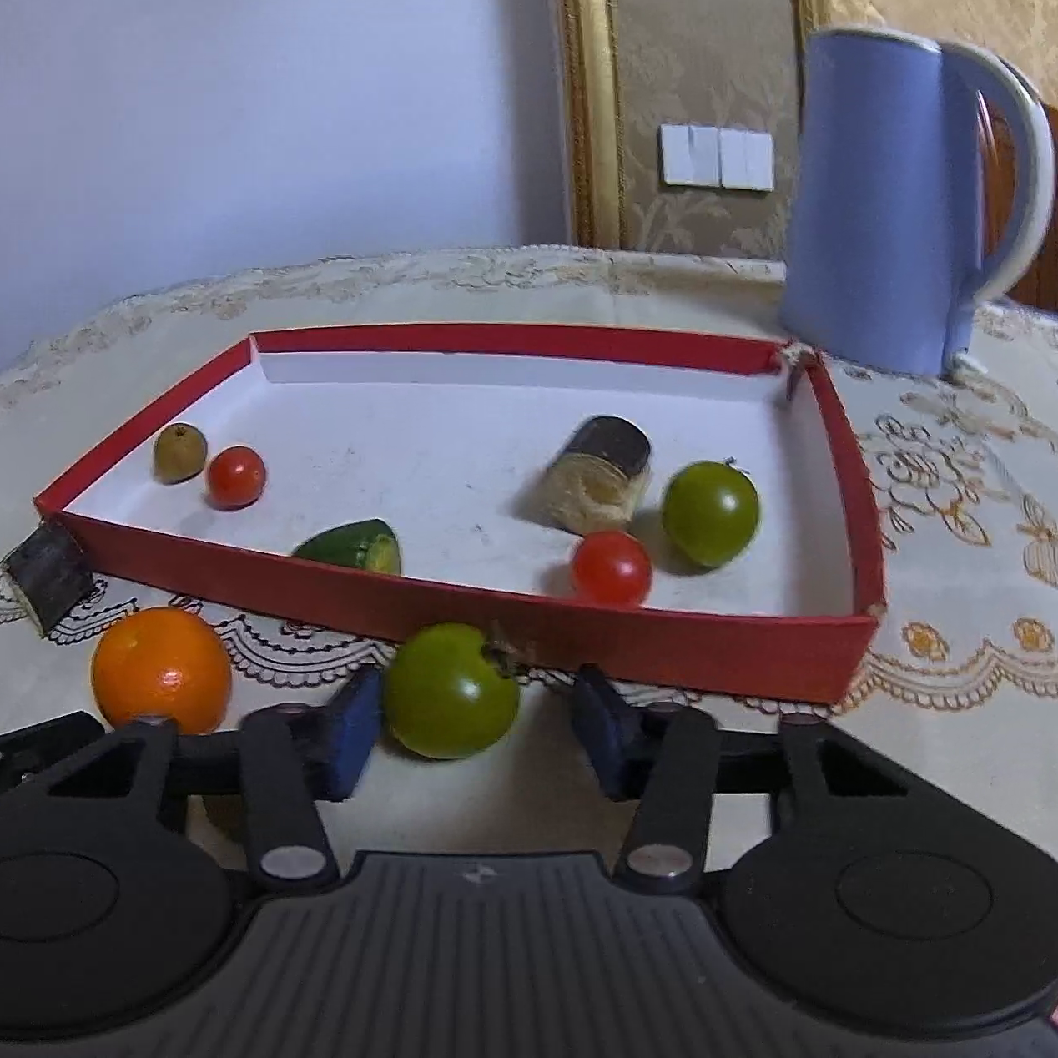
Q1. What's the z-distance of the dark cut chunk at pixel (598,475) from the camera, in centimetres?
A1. Looks like 20.4 cm.

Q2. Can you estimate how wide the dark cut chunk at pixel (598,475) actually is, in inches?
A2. The dark cut chunk at pixel (598,475): about 1.3 in.

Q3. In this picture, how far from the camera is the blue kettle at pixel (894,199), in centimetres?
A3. It's roughly 27.0 cm from the lens.

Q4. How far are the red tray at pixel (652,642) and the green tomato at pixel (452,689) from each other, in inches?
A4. Estimated: 2.0 in.

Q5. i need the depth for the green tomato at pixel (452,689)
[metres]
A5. Depth: 0.140 m.

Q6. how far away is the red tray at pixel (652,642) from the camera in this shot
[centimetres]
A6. About 15.1 cm.

